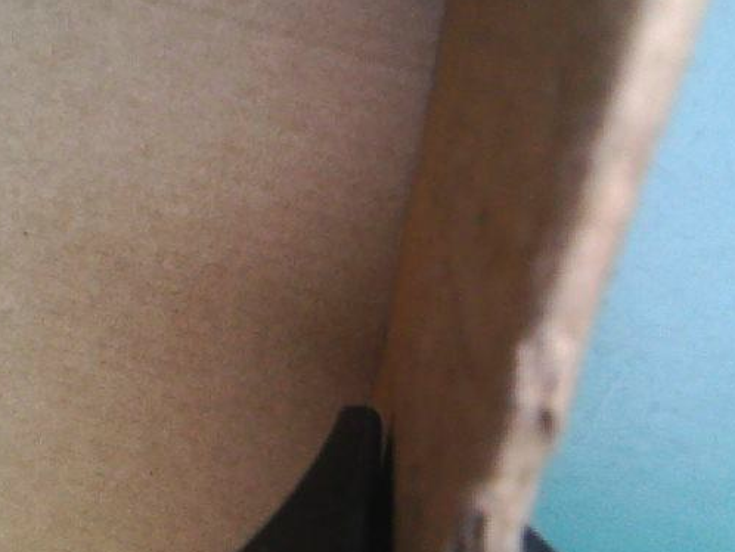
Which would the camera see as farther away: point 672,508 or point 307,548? Point 672,508.
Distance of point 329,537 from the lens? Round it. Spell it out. Three inches.
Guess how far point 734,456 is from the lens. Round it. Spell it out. Eight inches.
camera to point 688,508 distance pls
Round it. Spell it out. Eight inches.
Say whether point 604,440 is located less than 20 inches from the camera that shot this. Yes.
